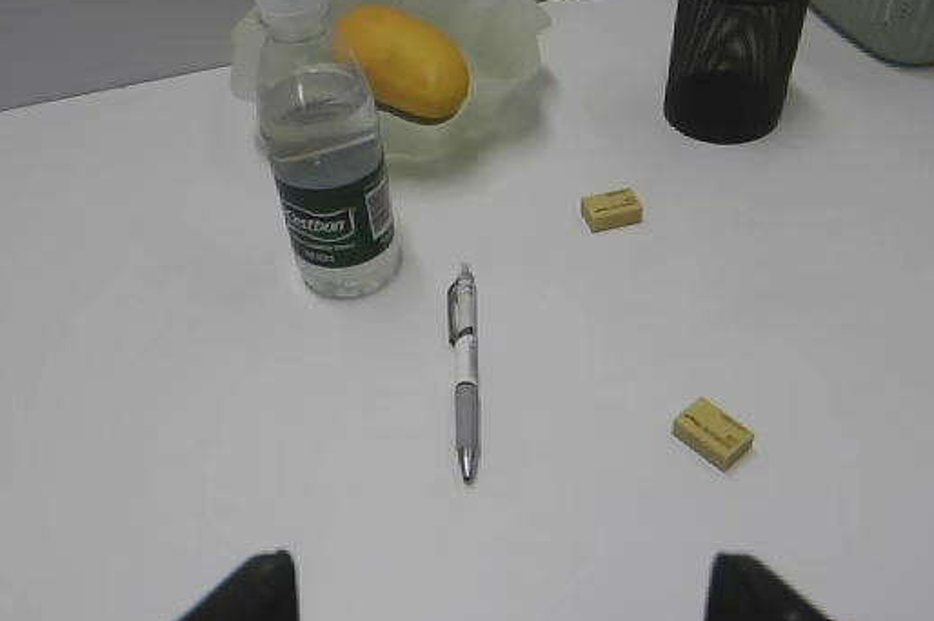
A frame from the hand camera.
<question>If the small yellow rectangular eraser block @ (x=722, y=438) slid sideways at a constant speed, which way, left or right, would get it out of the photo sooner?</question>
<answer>right</answer>
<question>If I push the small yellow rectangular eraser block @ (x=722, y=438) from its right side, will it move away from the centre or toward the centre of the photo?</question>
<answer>toward the centre</answer>
